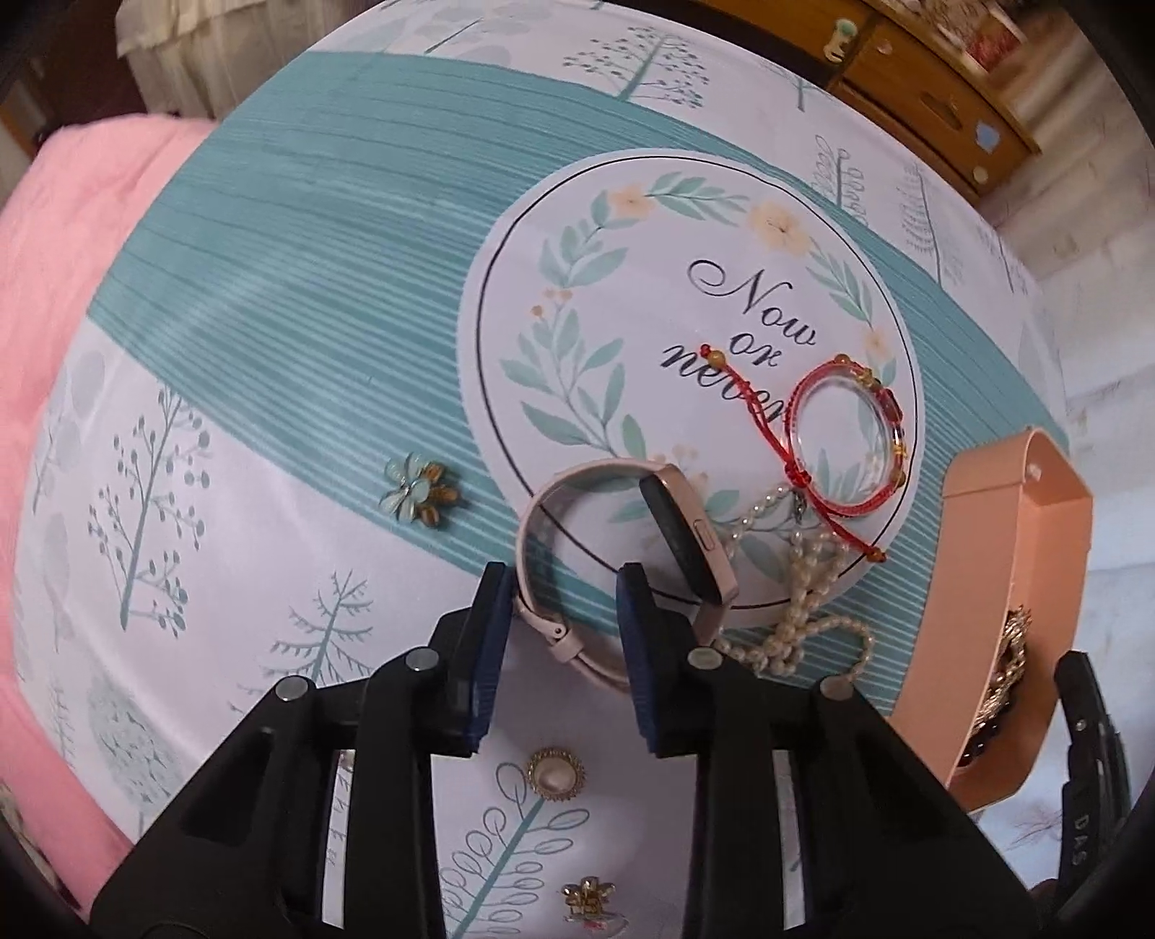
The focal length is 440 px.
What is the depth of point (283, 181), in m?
0.152
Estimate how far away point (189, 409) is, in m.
0.129
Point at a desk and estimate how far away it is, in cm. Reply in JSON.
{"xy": [289, 304], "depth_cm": 14.0}
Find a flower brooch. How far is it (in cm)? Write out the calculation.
Location: (421, 492)
Edge pixels: (415, 521), (426, 460)
Apparent size = √((426 − 415)² + (521 − 460)²) = 62 px
Real size ≈ 1.9 cm
Distance from the camera = focal length × real size ÷ apparent size = 440 × 1.9 ÷ 62 = 13.5 cm
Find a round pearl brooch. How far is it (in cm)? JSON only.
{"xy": [554, 773], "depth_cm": 11.8}
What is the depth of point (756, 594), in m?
0.136
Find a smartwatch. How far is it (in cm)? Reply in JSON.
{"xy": [636, 550], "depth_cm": 13.5}
